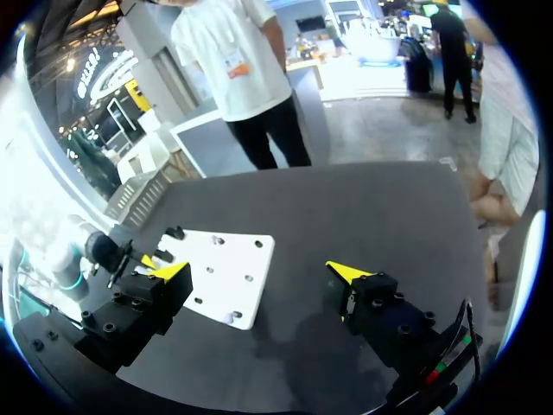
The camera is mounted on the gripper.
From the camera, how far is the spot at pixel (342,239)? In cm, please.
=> Roughly 25.7 cm
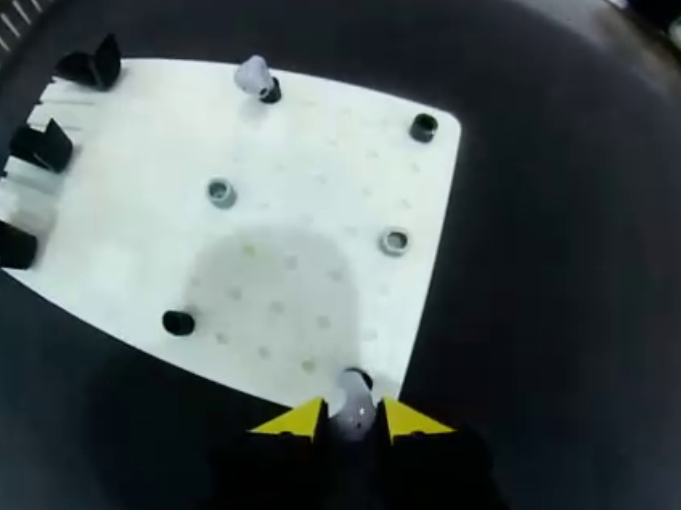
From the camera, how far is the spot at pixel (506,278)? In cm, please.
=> Roughly 14.9 cm
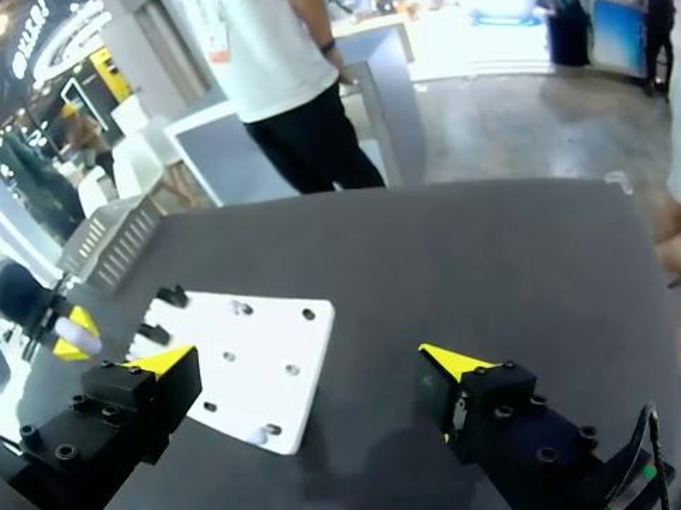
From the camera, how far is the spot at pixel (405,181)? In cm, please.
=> Roughly 120.8 cm
